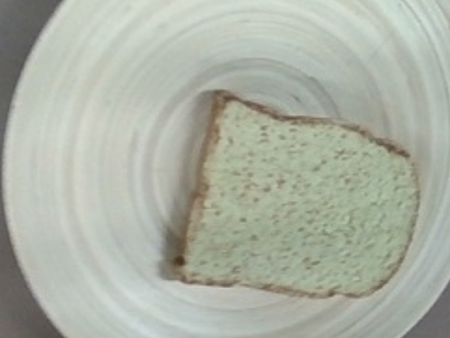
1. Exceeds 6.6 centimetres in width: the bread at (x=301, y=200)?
yes
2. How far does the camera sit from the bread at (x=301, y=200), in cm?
I'd say 45.0 centimetres.
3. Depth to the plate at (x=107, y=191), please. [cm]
Estimated at 43.6 centimetres.
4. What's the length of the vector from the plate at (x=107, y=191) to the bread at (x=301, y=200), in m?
The distance is about 0.121 metres.
